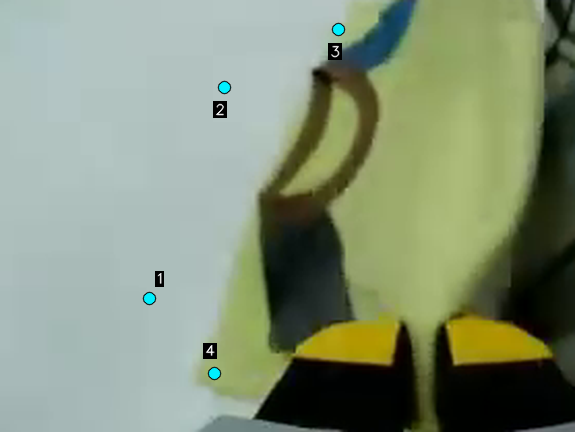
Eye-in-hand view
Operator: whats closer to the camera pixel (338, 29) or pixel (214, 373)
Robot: pixel (214, 373)
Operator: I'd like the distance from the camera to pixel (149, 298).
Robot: 287 millimeters
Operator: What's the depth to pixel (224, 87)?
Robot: 352 millimeters
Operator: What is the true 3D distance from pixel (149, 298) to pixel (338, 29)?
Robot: 241 millimeters
